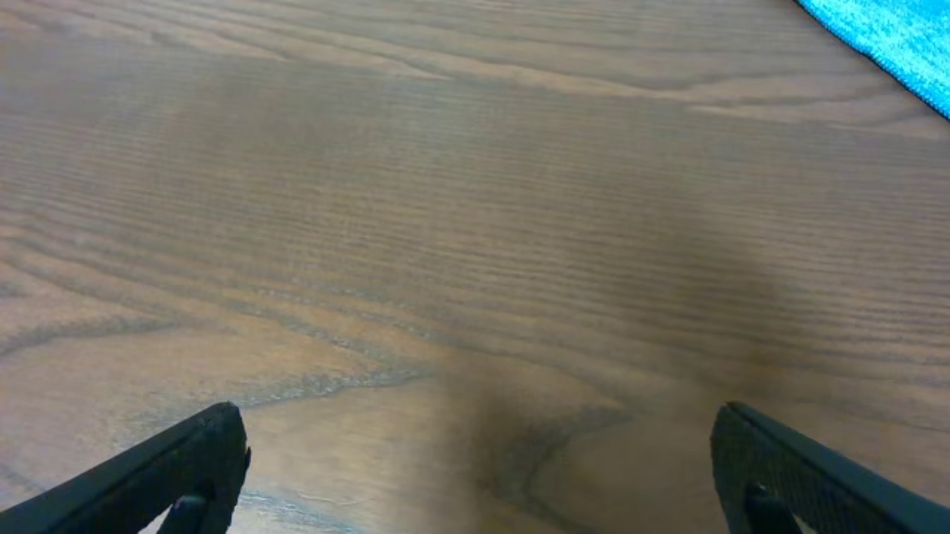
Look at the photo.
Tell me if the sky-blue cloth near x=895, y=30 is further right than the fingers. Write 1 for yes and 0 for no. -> 1
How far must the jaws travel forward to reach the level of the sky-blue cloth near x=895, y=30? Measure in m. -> 0.263 m
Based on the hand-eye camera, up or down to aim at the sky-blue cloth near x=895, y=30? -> Up
